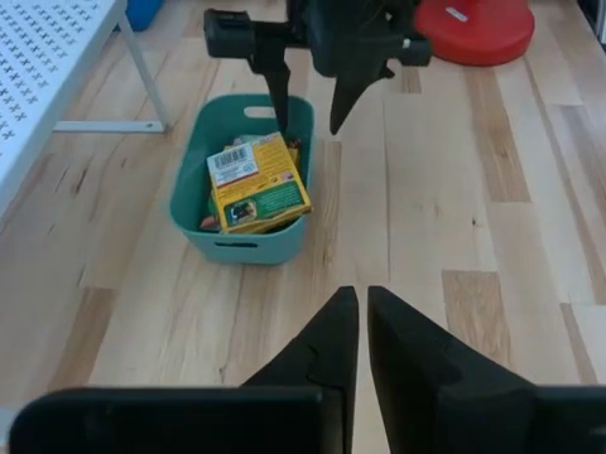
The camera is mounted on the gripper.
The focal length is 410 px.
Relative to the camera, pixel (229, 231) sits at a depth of 12.5 in.
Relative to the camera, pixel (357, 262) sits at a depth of 13.5 in.
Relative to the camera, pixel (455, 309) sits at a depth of 12.4 in.
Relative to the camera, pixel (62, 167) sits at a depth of 16.9 in.
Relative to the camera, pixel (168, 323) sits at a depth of 12.8 in.
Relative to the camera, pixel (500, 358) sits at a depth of 11.4 in.
